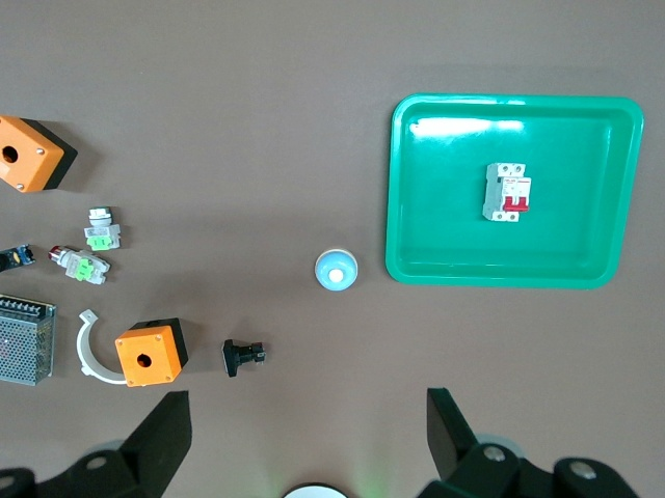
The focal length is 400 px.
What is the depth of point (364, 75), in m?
0.552
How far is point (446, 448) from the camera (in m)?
0.123
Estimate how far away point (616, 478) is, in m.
0.094
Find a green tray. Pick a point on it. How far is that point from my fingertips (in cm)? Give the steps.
Where the fingertips would meet: pixel (308, 396), depth ~ 16.4 cm
Green tray: pixel (576, 144), depth ~ 56.3 cm
Ahead = object depth - fingertip depth = 56.3 - 16.4 = 39.9 cm
Right of the fingertips ~ 35.1 cm
Down from the fingertips ~ -21.0 cm
Distance = sqrt(ahead**2 + right**2 + down**2) = sqrt(39.9**2 + 35.1**2 + (-21.0)**2) = 57.1 cm
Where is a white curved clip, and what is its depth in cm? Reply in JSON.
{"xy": [90, 367], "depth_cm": 64.0}
